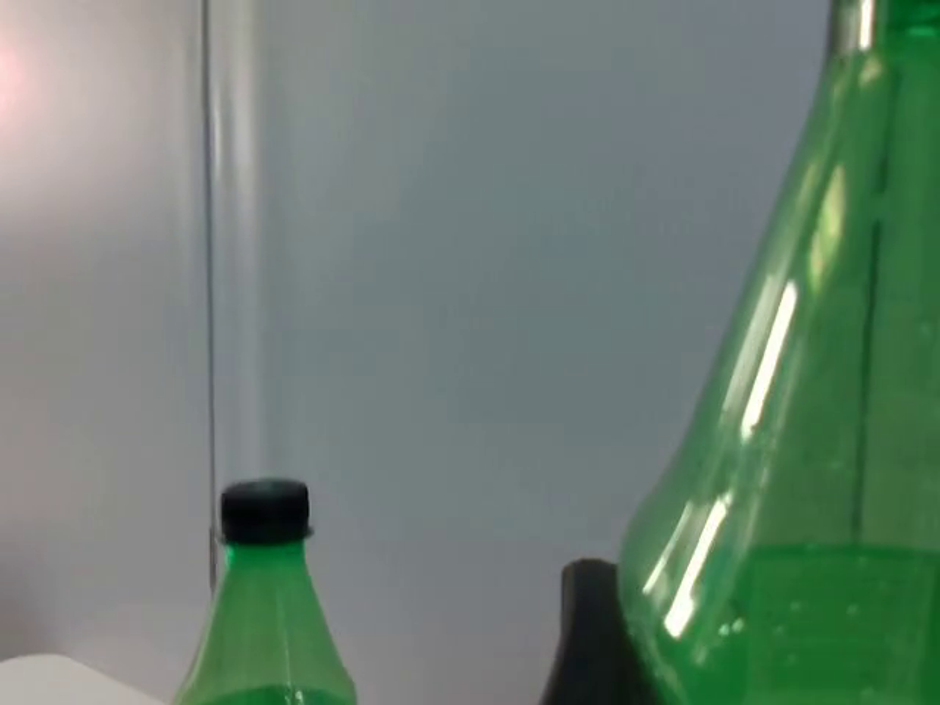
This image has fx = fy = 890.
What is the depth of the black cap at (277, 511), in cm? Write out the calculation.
True size ≈ 2.8 cm
Edge pixels: (221, 511), (309, 511)
Size in the image = 309 - 221 = 88 px
Distance = focal length × true size / size in the image = 890 × 2.8 / 88 = 28.3 cm
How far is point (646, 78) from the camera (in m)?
0.393
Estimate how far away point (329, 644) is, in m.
0.311
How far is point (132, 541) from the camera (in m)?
0.652
